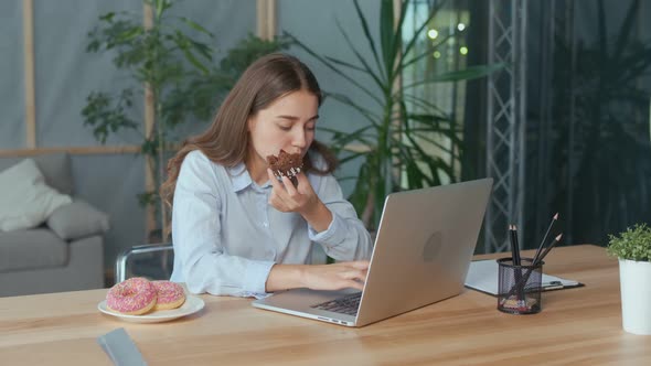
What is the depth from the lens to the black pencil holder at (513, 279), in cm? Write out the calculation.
Opposite edges: (522, 257), (522, 314)
Actual size across the line of sight ≈ 11.6 cm
Apparent size = 314 − 257 = 57 px
Focal length ≈ 890 px
Depth = focal length × actual size ÷ apparent size = 890 × 11.6 ÷ 57 = 181.1 cm
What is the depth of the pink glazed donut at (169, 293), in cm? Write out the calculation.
Opposite edges: (156, 295), (186, 295)
Actual size across the line of sight ≈ 5.9 cm
Apparent size = 186 − 156 = 30 px
Depth = focal length × actual size ÷ apparent size = 890 × 5.9 ÷ 30 = 175.0 cm
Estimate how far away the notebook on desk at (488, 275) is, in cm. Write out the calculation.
Opposite edges: (471, 261), (574, 287)
Actual size across the line of sight ≈ 24.6 cm
Apparent size = √((574 − 471)² + (287 − 261)²) = 106 px
Depth = focal length × actual size ÷ apparent size = 890 × 24.6 ÷ 106 = 206.5 cm
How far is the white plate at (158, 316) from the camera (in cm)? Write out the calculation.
Opposite edges: (100, 312), (205, 305)
Actual size across the line of sight ≈ 19.8 cm
Apparent size = √((205 − 100)² + (312 − 305)²) = 105 px
Depth = focal length × actual size ÷ apparent size = 890 × 19.8 ÷ 105 = 167.8 cm
